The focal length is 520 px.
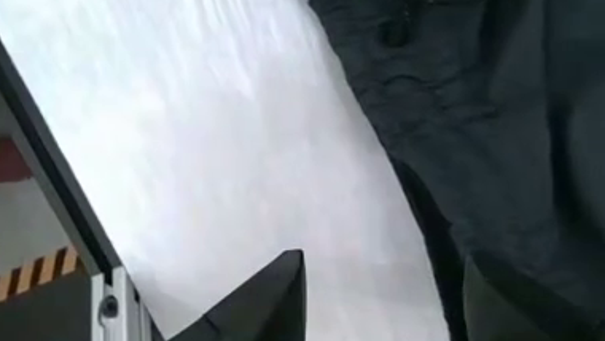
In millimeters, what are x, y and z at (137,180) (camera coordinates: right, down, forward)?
(-69, 4, 221)

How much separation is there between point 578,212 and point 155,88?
0.18 m

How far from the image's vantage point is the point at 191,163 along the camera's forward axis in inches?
8.52

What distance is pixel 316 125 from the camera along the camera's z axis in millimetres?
207

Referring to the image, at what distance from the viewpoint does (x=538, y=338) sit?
0.231 ft

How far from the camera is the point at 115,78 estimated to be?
0.694 ft

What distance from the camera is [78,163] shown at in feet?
0.73

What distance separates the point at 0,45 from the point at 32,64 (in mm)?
14

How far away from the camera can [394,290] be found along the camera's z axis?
0.720 ft

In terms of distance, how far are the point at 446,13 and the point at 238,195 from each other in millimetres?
109

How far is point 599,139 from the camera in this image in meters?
0.19

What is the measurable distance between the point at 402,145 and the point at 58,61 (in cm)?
14.0

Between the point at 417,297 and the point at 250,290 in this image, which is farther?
the point at 417,297

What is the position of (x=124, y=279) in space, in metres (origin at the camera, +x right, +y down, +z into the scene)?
(-0.078, 0.048, 0.230)

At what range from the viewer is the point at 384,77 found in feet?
0.63

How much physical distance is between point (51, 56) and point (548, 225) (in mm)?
209

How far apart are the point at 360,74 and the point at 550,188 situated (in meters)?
0.09

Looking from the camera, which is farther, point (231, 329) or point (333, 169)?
point (333, 169)

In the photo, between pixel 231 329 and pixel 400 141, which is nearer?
pixel 231 329

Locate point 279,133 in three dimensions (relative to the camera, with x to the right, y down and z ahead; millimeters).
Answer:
(-9, -15, 210)

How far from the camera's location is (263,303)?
77 mm
